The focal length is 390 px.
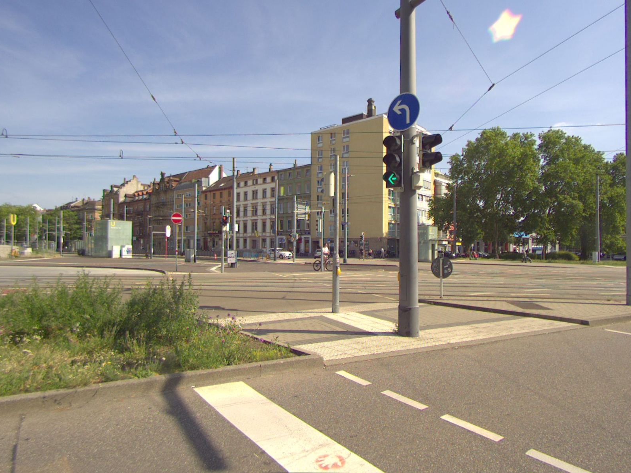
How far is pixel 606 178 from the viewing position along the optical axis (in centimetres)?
5840

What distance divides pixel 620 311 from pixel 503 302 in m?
2.23

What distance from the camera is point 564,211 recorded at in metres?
58.9

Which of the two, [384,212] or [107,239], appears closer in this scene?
[107,239]

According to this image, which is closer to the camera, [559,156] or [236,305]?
[236,305]

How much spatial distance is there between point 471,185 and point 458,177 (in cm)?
499

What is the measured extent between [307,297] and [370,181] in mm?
56329

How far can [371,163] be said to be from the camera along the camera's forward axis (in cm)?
6555

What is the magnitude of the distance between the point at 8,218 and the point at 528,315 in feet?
155

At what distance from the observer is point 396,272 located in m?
6.60

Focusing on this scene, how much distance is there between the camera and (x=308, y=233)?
74128 mm

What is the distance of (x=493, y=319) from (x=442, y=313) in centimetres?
99

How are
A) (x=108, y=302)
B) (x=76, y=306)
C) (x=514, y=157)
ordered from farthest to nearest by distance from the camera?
1. (x=514, y=157)
2. (x=76, y=306)
3. (x=108, y=302)

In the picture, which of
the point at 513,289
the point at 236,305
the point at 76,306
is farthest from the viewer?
the point at 513,289

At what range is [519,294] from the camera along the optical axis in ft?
40.2

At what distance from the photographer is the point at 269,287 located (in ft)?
43.8

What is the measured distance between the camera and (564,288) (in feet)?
47.1

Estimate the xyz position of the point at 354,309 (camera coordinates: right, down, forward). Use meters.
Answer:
(0.90, 1.61, 8.95)

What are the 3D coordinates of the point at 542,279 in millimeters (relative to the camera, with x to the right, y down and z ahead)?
(10601, 1916, 18464)

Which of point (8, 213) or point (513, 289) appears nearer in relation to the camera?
point (513, 289)

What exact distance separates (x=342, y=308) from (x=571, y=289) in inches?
374

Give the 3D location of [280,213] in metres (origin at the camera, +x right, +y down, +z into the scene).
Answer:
(-7.25, -4.62, 79.13)

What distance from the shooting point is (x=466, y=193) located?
60586mm
